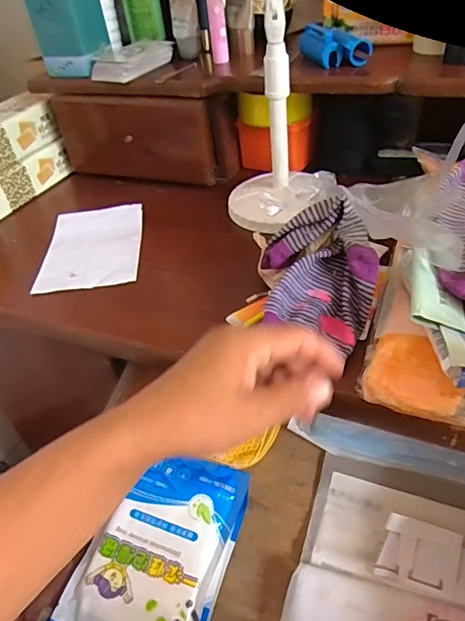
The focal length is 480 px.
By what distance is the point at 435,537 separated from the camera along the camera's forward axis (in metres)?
0.41

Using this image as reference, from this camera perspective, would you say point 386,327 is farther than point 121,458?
Yes

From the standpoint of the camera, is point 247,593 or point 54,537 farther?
point 247,593

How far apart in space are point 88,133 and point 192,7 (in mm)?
229

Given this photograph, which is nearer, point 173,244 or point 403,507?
point 403,507

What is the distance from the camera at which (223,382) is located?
0.26 m

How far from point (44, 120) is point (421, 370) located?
1.819ft

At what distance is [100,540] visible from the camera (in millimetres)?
443

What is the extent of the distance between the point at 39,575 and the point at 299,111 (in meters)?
0.51

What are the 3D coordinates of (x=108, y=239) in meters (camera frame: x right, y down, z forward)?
(-0.139, -0.079, 0.535)

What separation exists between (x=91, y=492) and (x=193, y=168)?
1.392ft

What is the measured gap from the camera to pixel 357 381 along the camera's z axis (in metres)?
0.34

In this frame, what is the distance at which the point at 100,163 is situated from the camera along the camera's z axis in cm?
71.7

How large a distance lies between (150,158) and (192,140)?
0.07 metres

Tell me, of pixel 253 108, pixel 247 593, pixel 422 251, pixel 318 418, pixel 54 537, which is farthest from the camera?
pixel 253 108

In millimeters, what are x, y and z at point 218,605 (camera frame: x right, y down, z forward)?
(-12, 262, 426)

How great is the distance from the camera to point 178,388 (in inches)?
10.27

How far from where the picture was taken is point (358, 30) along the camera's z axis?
1.739 ft

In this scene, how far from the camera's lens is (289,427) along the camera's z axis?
19.66 inches

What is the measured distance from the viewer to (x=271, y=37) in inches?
17.18

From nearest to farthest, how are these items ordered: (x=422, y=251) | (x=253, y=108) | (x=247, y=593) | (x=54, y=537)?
(x=54, y=537), (x=422, y=251), (x=247, y=593), (x=253, y=108)

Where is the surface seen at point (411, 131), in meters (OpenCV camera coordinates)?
(0.230, -0.229, 0.614)

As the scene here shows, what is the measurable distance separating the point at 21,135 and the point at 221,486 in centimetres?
48.0
